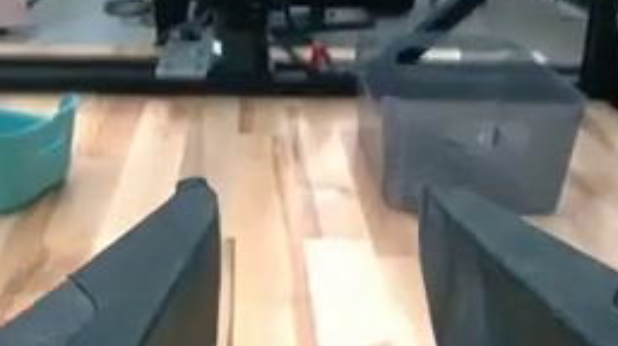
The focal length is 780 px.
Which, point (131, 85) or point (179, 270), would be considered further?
point (131, 85)

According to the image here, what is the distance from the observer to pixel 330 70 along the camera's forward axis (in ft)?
2.564

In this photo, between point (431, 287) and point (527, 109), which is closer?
point (431, 287)

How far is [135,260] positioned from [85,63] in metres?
0.739

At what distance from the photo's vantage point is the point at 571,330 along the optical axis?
6.9 centimetres

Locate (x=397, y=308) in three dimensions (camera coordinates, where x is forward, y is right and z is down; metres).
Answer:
(0.445, 0.048, 0.073)

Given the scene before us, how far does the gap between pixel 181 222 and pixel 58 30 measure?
429.3 cm

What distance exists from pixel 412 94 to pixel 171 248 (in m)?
0.629

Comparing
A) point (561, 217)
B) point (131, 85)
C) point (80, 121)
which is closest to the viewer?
point (561, 217)

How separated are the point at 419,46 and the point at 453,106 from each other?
190 mm

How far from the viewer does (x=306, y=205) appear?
0.554m

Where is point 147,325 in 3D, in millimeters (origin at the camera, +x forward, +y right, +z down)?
(67, -14, 13)

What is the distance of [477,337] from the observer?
3.54 inches

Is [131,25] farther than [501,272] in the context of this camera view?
Yes

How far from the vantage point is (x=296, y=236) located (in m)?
0.513

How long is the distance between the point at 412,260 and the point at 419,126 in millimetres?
89

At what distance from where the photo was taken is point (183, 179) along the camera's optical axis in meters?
0.580

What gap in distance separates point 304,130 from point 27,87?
28.0 centimetres

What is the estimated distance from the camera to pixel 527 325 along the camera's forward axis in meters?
0.077

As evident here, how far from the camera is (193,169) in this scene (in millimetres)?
600

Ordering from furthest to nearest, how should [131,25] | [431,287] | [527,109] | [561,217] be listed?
[131,25] > [561,217] > [527,109] > [431,287]

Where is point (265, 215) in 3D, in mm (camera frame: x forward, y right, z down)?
(535, -30, 28)

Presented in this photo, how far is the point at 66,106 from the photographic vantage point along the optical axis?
55.7 centimetres
